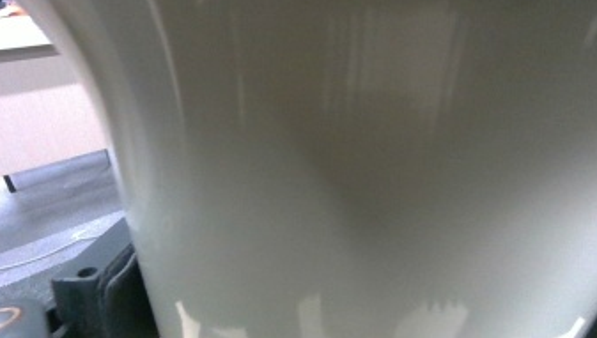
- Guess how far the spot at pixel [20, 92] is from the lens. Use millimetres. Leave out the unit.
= 1192
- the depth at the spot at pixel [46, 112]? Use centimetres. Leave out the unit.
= 125.2
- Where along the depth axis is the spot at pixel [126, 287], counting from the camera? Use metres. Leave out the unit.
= 0.071
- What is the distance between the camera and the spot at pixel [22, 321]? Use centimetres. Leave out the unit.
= 6.1
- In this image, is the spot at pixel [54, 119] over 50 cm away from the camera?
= Yes
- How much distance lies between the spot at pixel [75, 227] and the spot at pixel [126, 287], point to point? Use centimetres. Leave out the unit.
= 171.2
